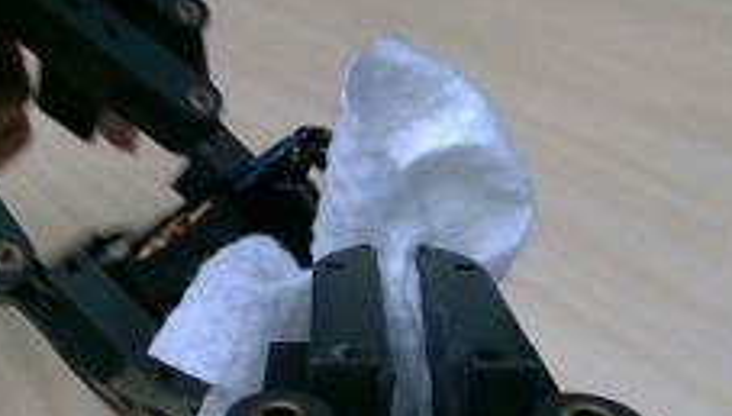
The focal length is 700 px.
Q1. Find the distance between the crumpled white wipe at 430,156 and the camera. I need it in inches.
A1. approx. 5.6 in

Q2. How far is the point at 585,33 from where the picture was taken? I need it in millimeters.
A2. approx. 388 mm

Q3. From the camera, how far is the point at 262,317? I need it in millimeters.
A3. approx. 98 mm

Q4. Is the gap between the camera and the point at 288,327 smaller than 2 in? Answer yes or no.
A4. no

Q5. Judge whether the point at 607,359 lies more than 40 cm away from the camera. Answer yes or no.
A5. no

